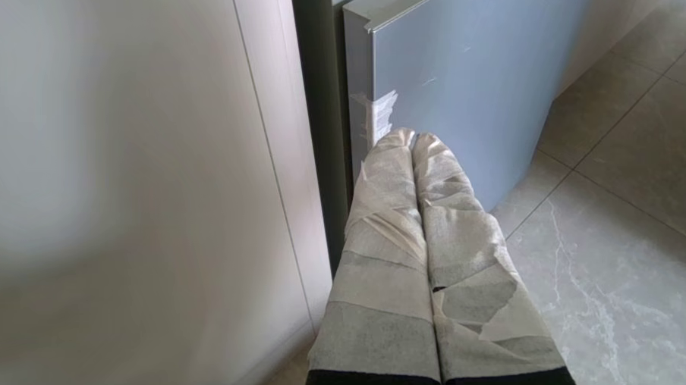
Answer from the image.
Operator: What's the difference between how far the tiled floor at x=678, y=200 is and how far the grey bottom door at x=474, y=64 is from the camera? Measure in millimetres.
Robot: 602
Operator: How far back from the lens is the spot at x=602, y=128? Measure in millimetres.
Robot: 1504
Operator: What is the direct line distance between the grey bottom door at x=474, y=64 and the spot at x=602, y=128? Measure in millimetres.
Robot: 999
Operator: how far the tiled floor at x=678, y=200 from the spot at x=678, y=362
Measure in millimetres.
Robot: 478
